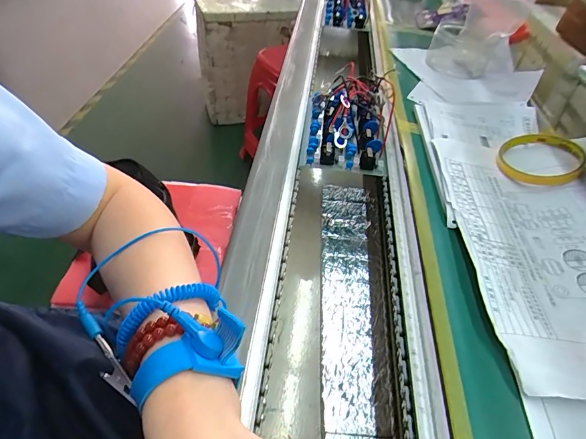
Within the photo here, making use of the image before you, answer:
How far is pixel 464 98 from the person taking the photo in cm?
52.4

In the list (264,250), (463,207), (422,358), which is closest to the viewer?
(422,358)

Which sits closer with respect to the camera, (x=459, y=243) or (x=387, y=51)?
(x=459, y=243)

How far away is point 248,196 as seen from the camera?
1.253ft

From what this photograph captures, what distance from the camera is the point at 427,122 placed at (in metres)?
0.485

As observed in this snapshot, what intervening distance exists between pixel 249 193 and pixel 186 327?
0.690 ft

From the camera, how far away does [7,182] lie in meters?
0.225

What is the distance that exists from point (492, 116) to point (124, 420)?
545mm

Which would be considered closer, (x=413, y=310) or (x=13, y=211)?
(x=13, y=211)

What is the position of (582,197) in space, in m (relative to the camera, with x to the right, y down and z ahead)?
(0.288, -0.022, 0.377)

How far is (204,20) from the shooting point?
1.515 m

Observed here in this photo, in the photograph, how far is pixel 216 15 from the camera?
58.03 inches

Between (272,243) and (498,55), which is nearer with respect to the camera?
(272,243)

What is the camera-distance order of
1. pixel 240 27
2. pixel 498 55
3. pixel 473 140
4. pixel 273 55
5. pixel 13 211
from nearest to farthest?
pixel 13 211 < pixel 473 140 < pixel 498 55 < pixel 273 55 < pixel 240 27

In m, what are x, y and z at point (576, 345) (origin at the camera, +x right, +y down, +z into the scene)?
(0.208, 0.092, 0.278)

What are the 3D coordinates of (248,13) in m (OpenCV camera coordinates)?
(-0.175, -0.811, 1.489)

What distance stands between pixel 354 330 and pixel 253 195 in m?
0.177

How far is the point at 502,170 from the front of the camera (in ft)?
1.378

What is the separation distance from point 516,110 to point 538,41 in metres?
0.342

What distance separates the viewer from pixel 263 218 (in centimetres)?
36.0

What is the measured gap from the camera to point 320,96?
50.8cm

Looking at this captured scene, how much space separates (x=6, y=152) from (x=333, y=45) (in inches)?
40.73

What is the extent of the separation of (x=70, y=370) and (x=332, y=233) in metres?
0.319
